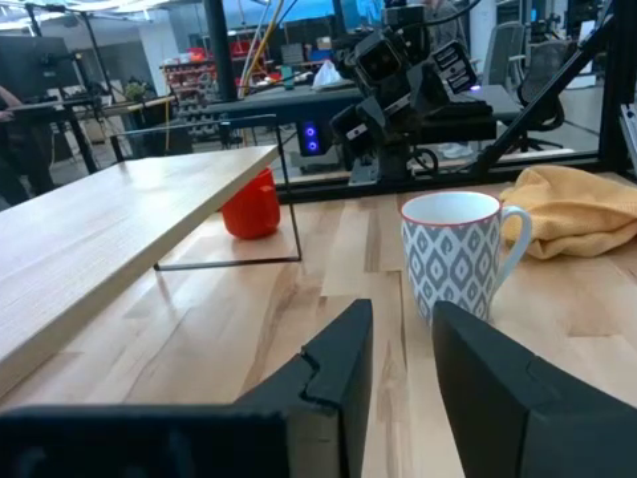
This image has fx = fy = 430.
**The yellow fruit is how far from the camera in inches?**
not in frame

